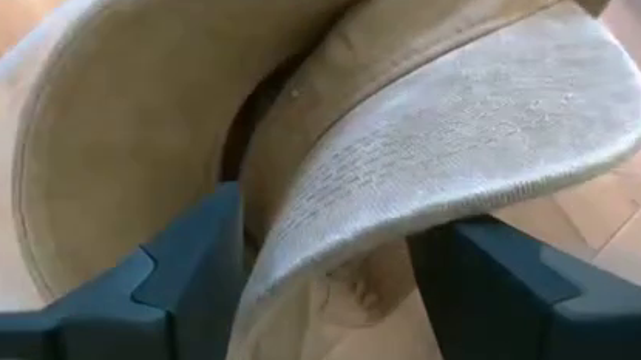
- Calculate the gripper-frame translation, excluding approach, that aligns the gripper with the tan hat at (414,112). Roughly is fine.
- Right: 0.02 m and up: 0.02 m
